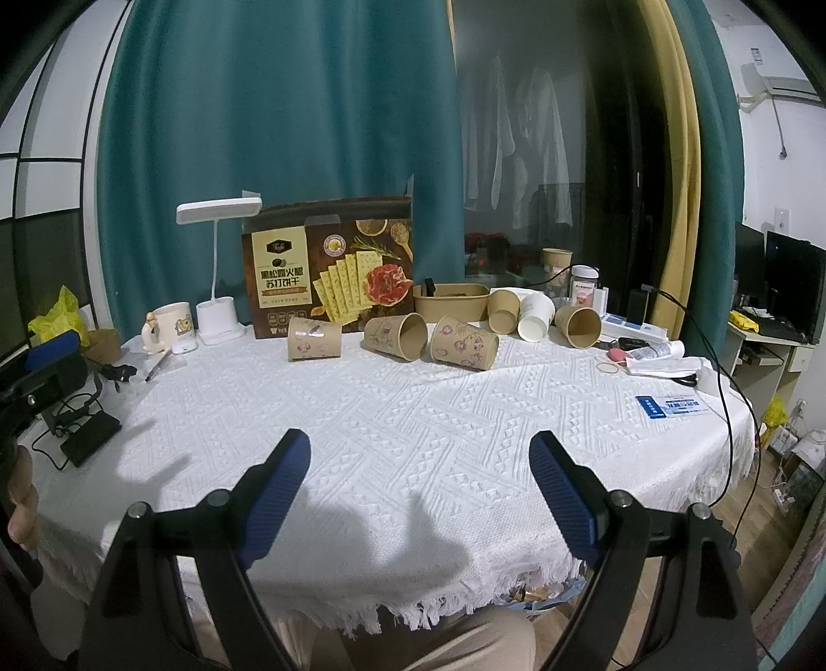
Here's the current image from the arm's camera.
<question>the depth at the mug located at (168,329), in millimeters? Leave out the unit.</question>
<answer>510</answer>
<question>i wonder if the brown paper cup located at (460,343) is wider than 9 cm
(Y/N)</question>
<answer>N</answer>
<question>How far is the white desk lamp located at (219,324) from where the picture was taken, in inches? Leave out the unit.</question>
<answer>23.1</answer>
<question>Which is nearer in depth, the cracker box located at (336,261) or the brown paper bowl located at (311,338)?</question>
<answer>brown paper bowl</answer>
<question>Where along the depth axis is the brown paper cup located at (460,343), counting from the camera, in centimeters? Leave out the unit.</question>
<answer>44.1</answer>
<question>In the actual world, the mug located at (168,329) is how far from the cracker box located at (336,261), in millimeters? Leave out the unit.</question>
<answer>394</answer>
